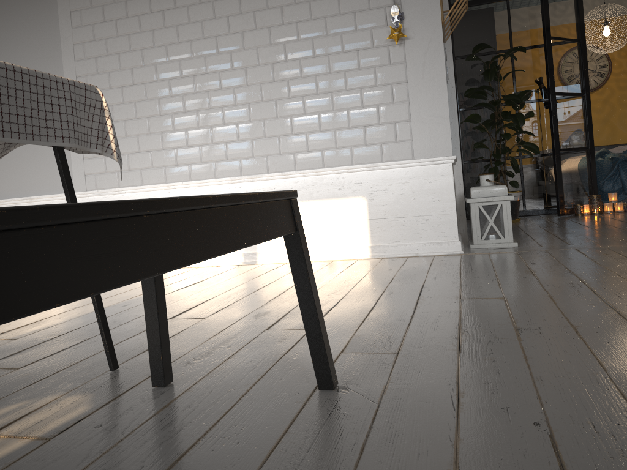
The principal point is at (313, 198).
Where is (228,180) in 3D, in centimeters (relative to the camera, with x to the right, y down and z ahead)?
(-57, -12, 367)

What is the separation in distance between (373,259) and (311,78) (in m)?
1.22

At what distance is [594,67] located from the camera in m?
7.95

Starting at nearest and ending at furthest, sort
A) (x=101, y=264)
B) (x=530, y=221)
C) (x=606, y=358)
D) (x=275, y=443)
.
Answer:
(x=101, y=264), (x=275, y=443), (x=606, y=358), (x=530, y=221)

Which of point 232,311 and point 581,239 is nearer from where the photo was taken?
point 232,311

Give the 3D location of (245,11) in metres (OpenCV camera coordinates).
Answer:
(-0.45, -1.24, 3.60)

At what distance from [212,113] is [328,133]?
32.4 inches

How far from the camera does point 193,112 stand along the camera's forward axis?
3.72 meters

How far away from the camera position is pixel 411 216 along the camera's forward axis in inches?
133

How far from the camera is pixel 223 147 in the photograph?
367 centimetres

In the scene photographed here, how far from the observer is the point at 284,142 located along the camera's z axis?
140 inches

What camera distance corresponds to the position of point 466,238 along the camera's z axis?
383cm

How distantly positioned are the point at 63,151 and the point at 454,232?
2.47m

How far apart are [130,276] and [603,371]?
1082 millimetres

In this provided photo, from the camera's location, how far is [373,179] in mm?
3432

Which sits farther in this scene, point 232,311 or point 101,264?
point 232,311

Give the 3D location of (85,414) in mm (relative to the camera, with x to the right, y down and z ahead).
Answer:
(-505, 480, 1200)

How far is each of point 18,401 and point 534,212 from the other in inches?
214

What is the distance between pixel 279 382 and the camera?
4.26 feet

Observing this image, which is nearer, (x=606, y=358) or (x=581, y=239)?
(x=606, y=358)

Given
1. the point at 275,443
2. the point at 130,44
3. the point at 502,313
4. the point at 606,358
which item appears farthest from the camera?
the point at 130,44

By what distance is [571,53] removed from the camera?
18.0 ft

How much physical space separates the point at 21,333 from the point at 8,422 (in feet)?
3.30
